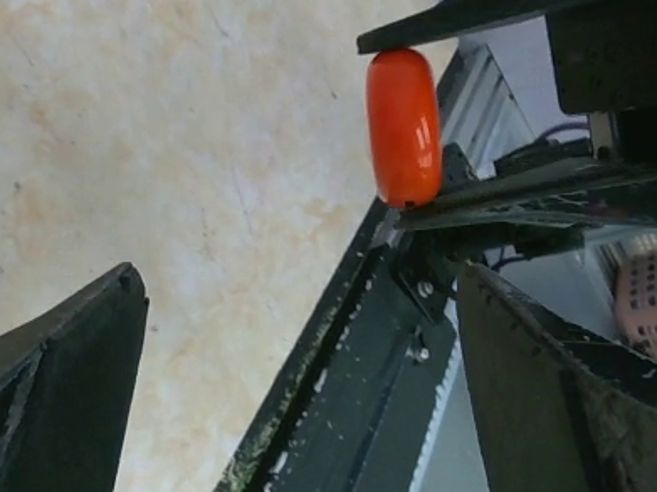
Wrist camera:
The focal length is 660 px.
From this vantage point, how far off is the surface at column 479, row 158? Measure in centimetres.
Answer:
I'd estimate 71.8 cm.
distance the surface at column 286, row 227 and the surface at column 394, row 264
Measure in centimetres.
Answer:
Roughly 12.0 cm in a straight line.
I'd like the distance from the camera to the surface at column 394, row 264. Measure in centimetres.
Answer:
That's 53.3 cm.
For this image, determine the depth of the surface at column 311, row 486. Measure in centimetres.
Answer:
The camera is 41.6 cm from the surface at column 311, row 486.
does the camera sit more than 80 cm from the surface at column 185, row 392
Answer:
No.
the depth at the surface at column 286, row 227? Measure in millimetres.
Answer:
Roughly 449 mm from the viewpoint.
